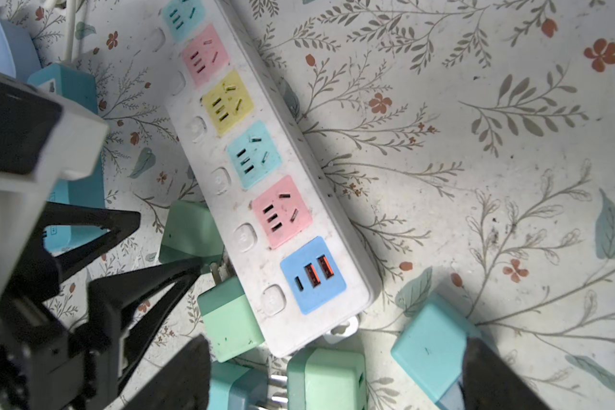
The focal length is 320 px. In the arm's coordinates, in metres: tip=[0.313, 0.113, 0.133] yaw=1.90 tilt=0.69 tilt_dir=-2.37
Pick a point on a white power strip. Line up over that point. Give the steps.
White power strip: pixel (297, 253)
Spot straight below the gripper: (396, 280)
Offset right in the image ≈ -0.056 m
Offset up in the image ≈ 0.017 m
Image right, in the arm's axes = (cos(yaw), sin(yaw)) = (cos(1.90), sin(1.90)) = (-0.323, 0.946)
Image up, in the arm's axes = (-sin(yaw), cos(yaw)) = (-0.946, -0.323)
Move = offset right × image right + offset up × image up = -0.056 × (-0.323, 0.946) + 0.017 × (-0.946, -0.323) = (0.002, -0.058) m
Goal = tip + move = (0.313, 0.113) + (0.002, -0.058) = (0.315, 0.055) m
Distance to move = √(0.002² + (-0.058)²) = 0.058 m
Lined up to begin with (within 0.02 m)? 0.058 ≥ 0.02, so no
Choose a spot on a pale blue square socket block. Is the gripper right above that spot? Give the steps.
Pale blue square socket block: pixel (428, 351)
Spot straight below the gripper: (396, 280)
Offset right in the image ≈ 0.020 m
Offset up in the image ≈ -0.030 m
Image right, in the arm's axes = (cos(yaw), sin(yaw)) = (cos(1.90), sin(1.90)) = (-0.323, 0.946)
Image up, in the arm's axes = (-sin(yaw), cos(yaw)) = (-0.946, -0.323)
Move = offset right × image right + offset up × image up = 0.020 × (-0.323, 0.946) + (-0.030) × (-0.946, -0.323) = (0.022, 0.029) m
Goal = tip + move = (0.313, 0.113) + (0.022, 0.029) = (0.335, 0.142) m
Distance to move = √(0.022² + 0.029²) = 0.036 m
Lined up (within 0.02 m)? 0.036 ≥ 0.02, so no
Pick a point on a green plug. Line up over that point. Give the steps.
Green plug: pixel (326, 375)
Spot straight below the gripper: (396, 280)
Offset right in the image ≈ -0.040 m
Offset up in the image ≈ -0.050 m
Image right, in the arm's axes = (cos(yaw), sin(yaw)) = (cos(1.90), sin(1.90)) = (-0.323, 0.946)
Image up, in the arm's axes = (-sin(yaw), cos(yaw)) = (-0.946, -0.323)
Move = offset right × image right + offset up × image up = -0.040 × (-0.323, 0.946) + (-0.050) × (-0.946, -0.323) = (0.060, -0.022) m
Goal = tip + move = (0.313, 0.113) + (0.060, -0.022) = (0.373, 0.091) m
Distance to move = √(0.060² + (-0.022)²) = 0.064 m
Lined up to begin with (within 0.02 m)? 0.064 ≥ 0.02, so no
